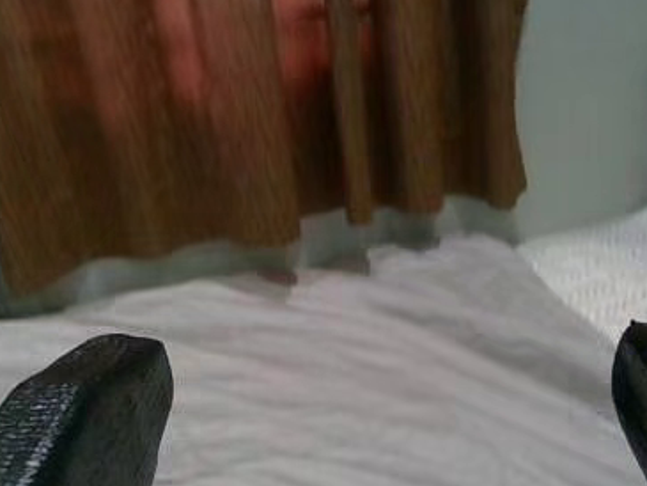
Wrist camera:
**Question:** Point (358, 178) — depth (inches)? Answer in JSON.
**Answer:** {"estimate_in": 45.2}

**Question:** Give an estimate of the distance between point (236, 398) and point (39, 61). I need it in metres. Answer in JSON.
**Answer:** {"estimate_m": 0.601}

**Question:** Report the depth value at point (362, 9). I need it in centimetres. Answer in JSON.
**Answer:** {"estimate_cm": 117.1}

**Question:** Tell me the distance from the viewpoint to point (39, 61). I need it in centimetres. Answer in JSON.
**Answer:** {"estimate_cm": 108.6}

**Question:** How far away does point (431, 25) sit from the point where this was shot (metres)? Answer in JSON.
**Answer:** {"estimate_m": 1.137}

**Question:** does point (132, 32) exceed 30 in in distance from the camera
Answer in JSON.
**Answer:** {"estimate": true}

